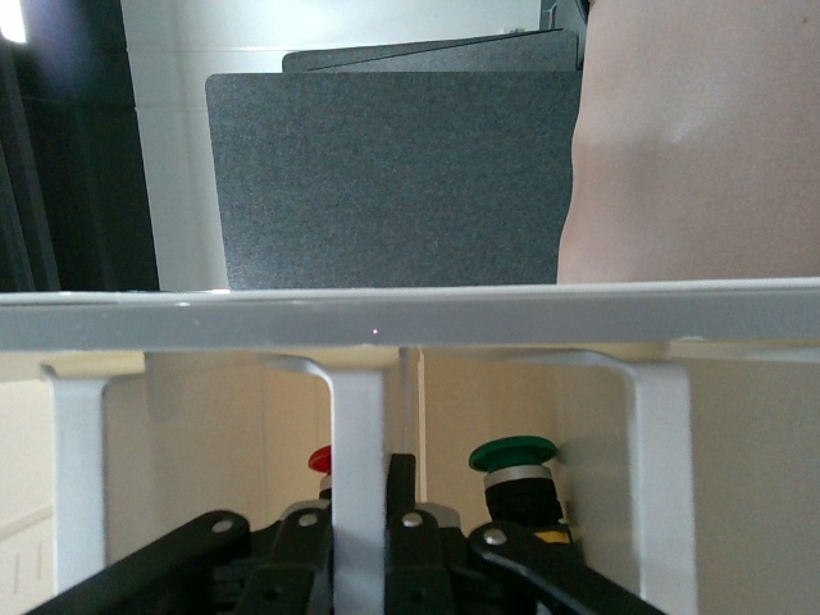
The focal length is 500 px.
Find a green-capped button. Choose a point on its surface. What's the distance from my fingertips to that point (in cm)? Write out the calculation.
Where the fingertips would meet: pixel (382, 500), depth ~ 16.4 cm
Green-capped button: pixel (511, 454), depth ~ 20.7 cm
Forward = object depth - fingertip depth = 20.7 - 16.4 = 4.3 cm
Right of the fingertips ~ 5.1 cm
Down from the fingertips ~ -0.3 cm
Total distance = sqrt(forward**2 + right**2 + down**2) = sqrt(4.3**2 + 5.1**2 + (-0.3)**2) = 6.7 cm
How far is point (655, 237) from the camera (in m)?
0.32
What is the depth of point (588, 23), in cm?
45.0
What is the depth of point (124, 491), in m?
0.12
